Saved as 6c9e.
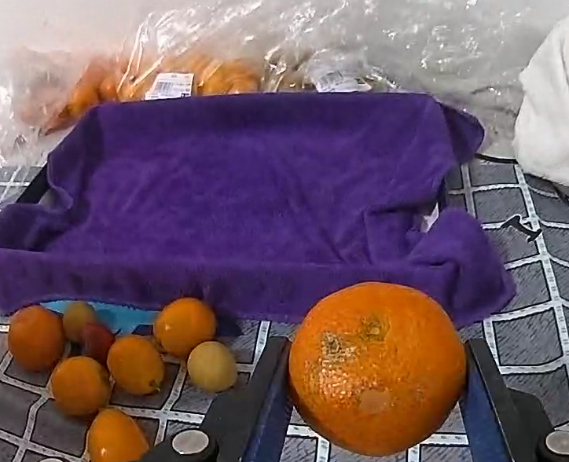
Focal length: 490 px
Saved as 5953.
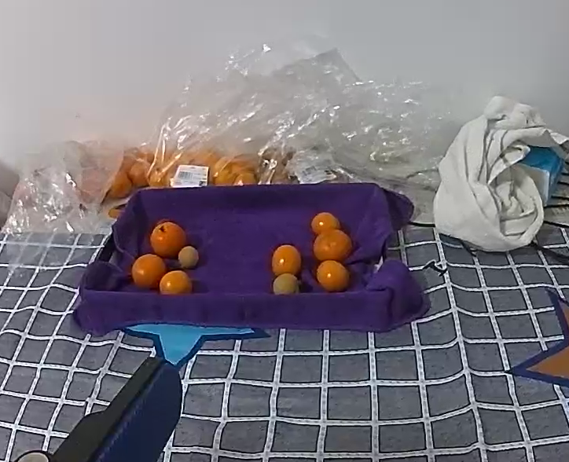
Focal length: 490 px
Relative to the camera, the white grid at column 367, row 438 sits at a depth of 35.6 cm.
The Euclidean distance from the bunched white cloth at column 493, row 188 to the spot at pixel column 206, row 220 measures 36.1 cm.
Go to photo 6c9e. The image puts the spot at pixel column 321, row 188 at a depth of 36.0 cm.
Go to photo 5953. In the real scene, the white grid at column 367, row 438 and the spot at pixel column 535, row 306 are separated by 22.9 cm, point to point.
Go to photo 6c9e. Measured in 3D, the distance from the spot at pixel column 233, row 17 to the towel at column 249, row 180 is 22.6 cm.
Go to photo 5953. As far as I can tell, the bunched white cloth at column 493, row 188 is 52.6 cm from the camera.
